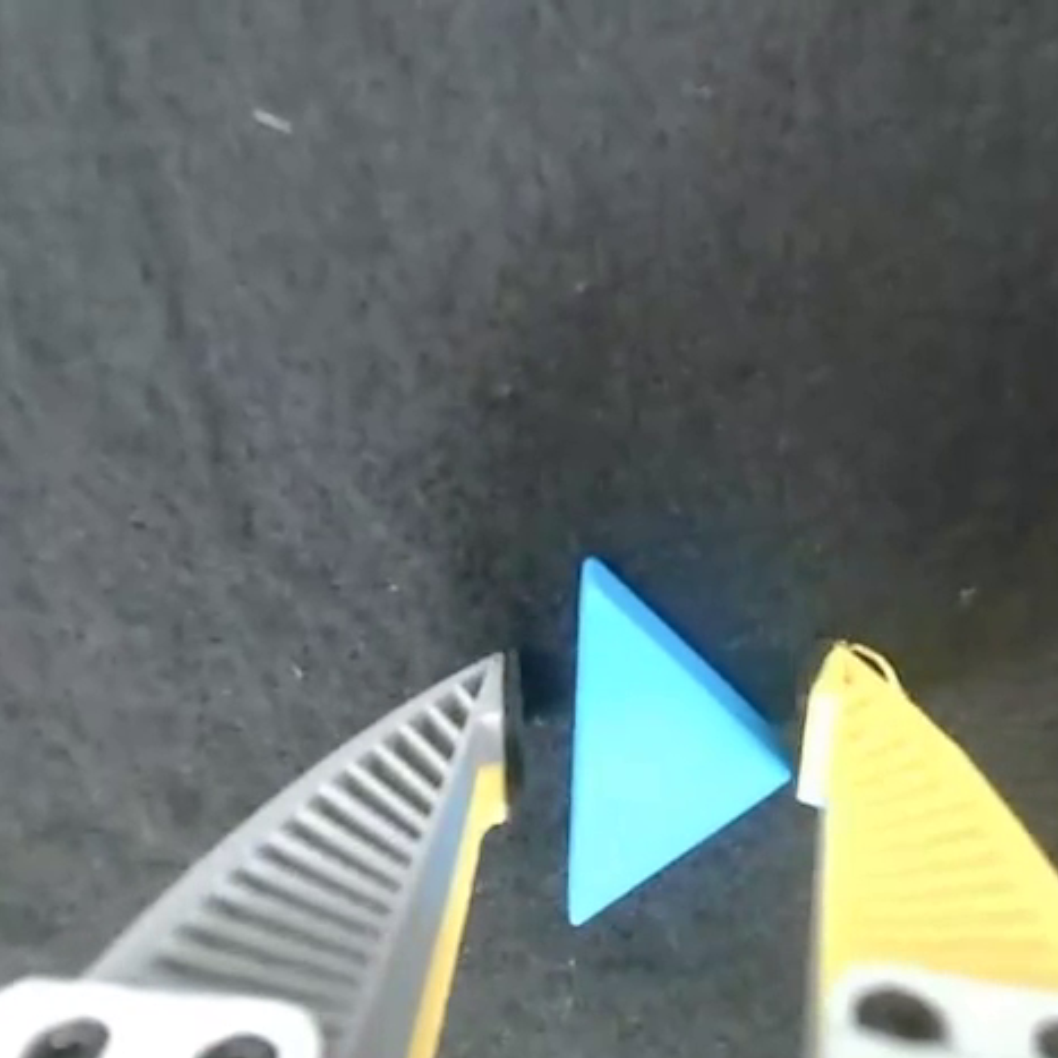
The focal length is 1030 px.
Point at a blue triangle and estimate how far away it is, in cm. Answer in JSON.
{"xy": [676, 757], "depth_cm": 11.5}
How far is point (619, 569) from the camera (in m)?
0.106
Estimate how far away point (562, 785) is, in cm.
11.9
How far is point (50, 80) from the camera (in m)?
0.084
